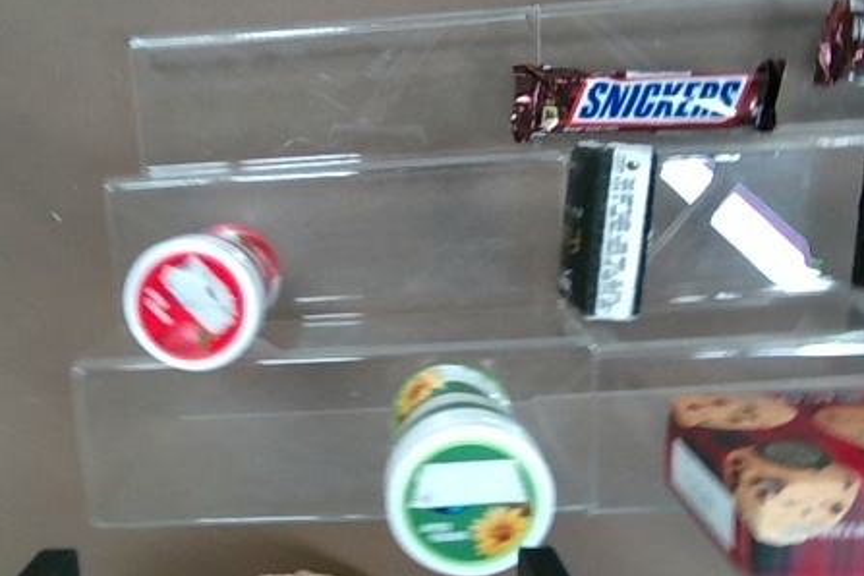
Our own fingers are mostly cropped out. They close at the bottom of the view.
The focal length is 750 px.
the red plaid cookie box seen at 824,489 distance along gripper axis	8 cm
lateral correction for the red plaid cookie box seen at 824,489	right: 16 cm
